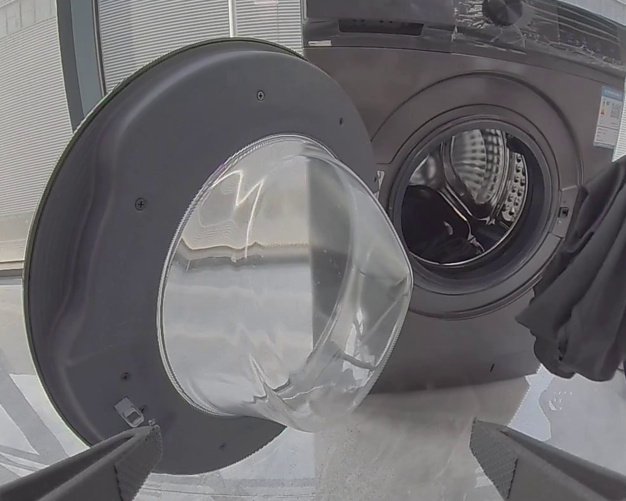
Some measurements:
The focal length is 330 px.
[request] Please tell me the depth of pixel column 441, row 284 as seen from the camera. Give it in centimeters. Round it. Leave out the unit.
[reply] 60
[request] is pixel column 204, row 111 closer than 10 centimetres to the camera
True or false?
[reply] false
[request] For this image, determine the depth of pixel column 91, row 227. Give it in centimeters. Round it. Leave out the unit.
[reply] 18
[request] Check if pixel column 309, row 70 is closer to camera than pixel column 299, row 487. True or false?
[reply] true
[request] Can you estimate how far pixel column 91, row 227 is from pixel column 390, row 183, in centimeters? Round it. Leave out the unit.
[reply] 43
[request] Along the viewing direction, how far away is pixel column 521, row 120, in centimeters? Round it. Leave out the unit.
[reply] 47
